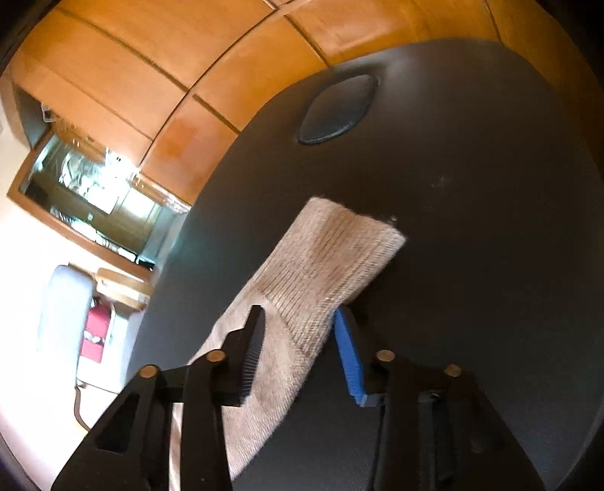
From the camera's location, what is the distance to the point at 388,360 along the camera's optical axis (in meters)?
0.069

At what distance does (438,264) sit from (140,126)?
41.17 inches

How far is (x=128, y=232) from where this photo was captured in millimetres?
2695

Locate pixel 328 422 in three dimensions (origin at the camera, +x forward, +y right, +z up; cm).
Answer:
(11.2, 2.0, -10.3)

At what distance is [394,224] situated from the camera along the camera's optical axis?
149 mm

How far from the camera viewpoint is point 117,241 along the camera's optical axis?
2.573 m

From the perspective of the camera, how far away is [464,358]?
0.086 m

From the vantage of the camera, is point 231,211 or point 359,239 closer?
point 359,239

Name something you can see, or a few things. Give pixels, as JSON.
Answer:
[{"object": "sweater", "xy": [328, 264]}]

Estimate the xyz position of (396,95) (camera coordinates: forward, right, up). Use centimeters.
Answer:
(20.9, 11.9, 18.4)

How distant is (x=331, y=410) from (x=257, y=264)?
0.144m

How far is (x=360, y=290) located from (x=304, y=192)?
123 mm

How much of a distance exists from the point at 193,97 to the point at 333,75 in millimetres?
450

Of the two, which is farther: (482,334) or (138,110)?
(138,110)

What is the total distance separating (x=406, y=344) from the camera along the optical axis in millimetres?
110

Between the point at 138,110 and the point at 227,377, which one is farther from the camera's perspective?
the point at 138,110

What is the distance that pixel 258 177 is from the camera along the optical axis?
11.84 inches

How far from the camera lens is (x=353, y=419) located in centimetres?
10.5
